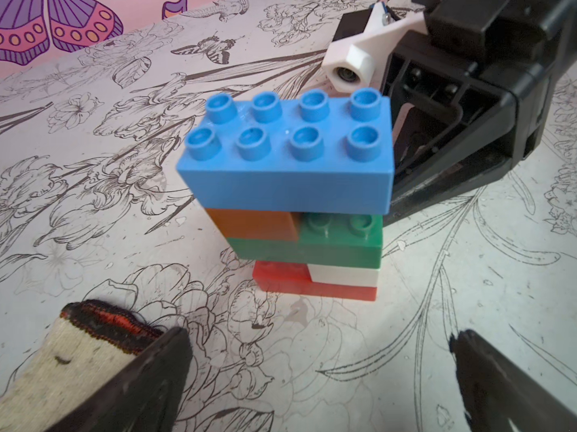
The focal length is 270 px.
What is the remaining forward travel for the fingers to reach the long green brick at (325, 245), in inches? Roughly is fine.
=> 1
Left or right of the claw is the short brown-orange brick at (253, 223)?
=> left
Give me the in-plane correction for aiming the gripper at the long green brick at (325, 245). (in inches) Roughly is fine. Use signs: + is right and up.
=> [0, 1]
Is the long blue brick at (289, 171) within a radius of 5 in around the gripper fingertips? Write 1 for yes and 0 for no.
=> 1
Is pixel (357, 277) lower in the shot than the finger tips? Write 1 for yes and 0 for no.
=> 0
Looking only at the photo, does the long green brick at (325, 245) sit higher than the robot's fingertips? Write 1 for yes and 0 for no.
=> 1
